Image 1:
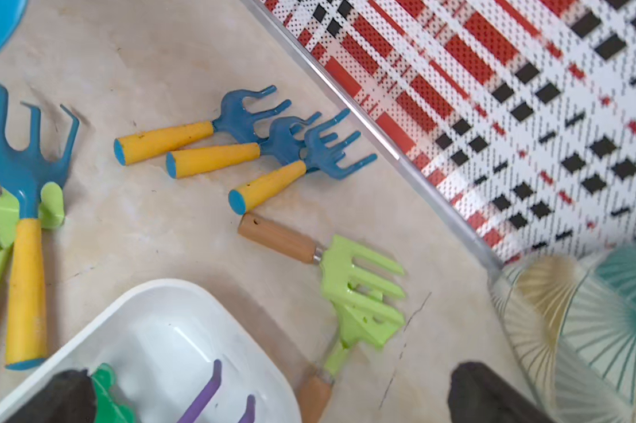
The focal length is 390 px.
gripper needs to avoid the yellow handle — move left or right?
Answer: Right.
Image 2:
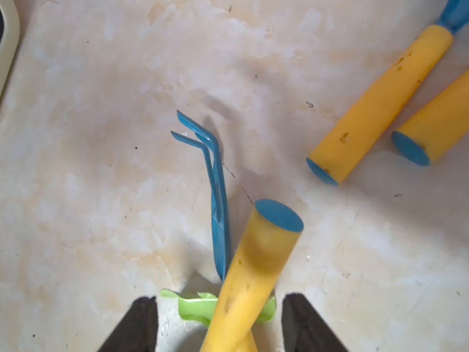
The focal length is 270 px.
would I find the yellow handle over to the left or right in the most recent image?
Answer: Right.
